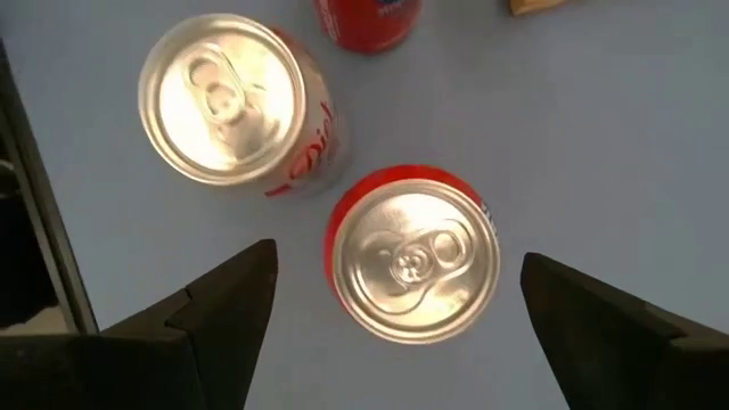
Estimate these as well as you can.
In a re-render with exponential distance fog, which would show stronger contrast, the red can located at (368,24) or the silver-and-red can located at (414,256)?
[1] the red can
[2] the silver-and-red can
[2] the silver-and-red can
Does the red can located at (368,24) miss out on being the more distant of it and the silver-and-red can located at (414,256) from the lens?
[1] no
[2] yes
[1] no
